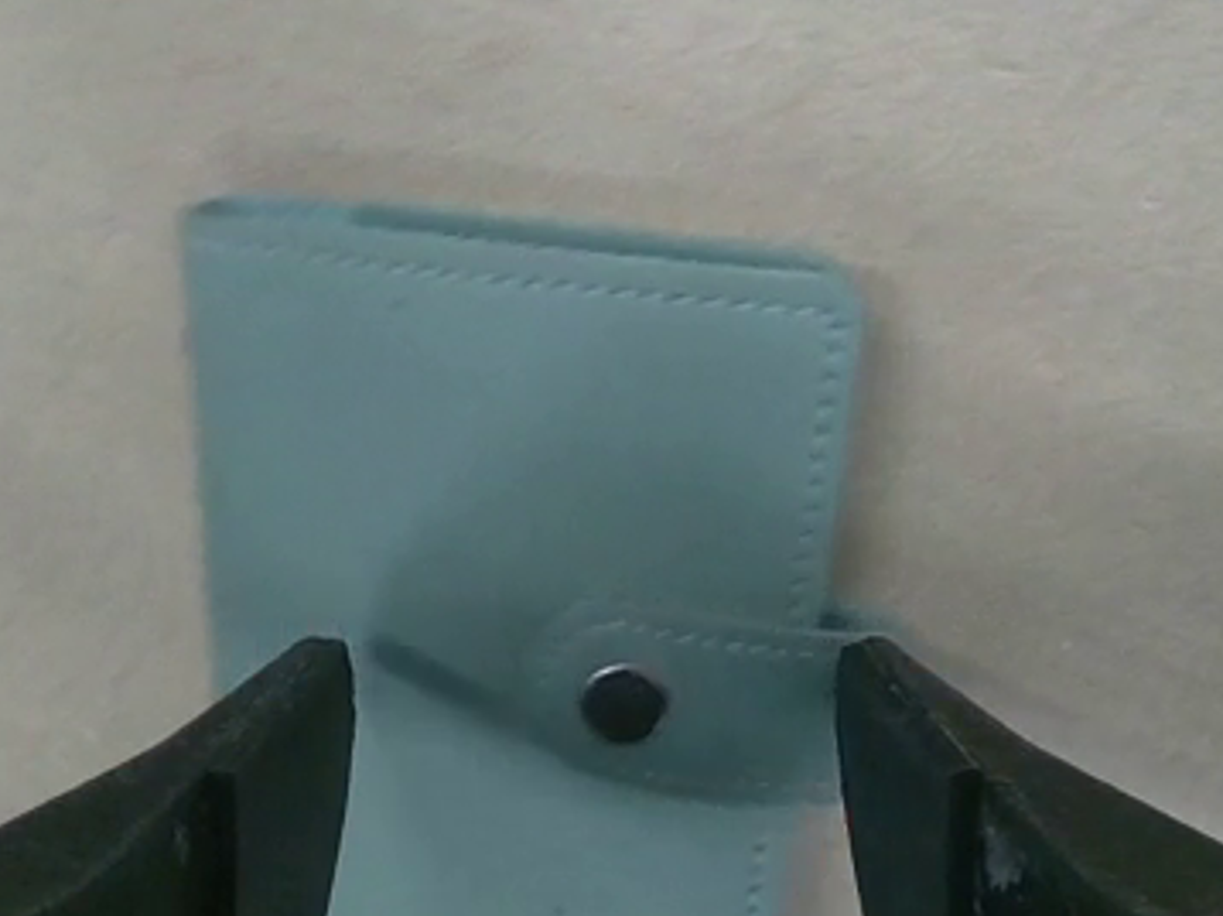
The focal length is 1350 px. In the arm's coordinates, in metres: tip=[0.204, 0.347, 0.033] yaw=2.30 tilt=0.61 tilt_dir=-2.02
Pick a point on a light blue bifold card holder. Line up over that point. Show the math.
Light blue bifold card holder: pixel (531, 459)
Where the gripper would land: (617, 631)
Offset right in the picture ~ -0.010 m
Offset up in the picture ~ 0.021 m
Picture right, in the arm's axes = (cos(yaw), sin(yaw)) = (cos(2.30), sin(2.30)) = (-0.666, 0.746)
Picture up, in the arm's axes = (-sin(yaw), cos(yaw)) = (-0.746, -0.666)
Move = offset right * picture right + offset up * picture up = -0.010 * (-0.666, 0.746) + 0.021 * (-0.746, -0.666) = (-0.009, -0.021) m
Target = tip + move = (0.204, 0.347) + (-0.009, -0.021) = (0.195, 0.326) m
Length of the move = sqrt((-0.009)**2 + (-0.021)**2) = 0.023 m
Already lined up (within 0.02 m)? 0.023 >= 0.02, so no
